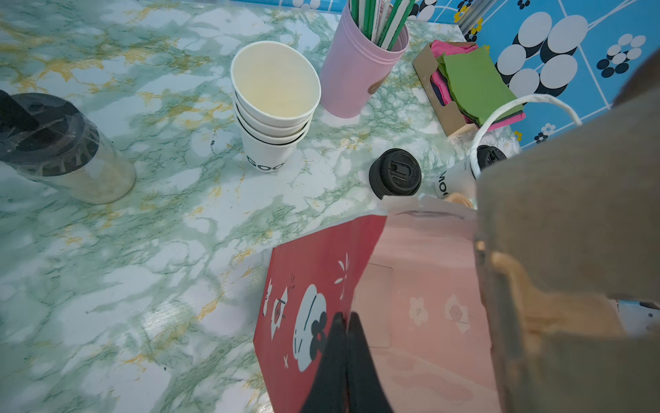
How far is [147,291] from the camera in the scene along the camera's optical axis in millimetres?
270

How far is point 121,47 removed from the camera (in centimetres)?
33.4

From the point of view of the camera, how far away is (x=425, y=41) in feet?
2.12

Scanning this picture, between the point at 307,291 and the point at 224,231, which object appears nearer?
the point at 307,291

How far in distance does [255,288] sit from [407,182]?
0.932 ft

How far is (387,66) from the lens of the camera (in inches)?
13.82

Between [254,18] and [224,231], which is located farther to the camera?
[254,18]

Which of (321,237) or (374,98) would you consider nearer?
(321,237)

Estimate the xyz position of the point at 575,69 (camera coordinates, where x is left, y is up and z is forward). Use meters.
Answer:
(-0.597, 0.293, 0.596)

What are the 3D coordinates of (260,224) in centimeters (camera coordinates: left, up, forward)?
(12.3, -4.6, 34.0)

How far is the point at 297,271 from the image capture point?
6.64 inches

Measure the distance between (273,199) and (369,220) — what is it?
28.4cm

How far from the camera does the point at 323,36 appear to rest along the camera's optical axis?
1.631 feet

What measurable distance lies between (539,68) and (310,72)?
745mm

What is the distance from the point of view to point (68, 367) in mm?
231

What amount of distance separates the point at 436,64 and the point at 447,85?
0.05 m

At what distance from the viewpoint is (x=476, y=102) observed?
0.55m

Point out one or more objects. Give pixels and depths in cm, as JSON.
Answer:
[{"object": "red paper bag", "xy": [314, 286], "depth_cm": 13.1}, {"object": "green marble table", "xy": [143, 250], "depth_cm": 27.9}]
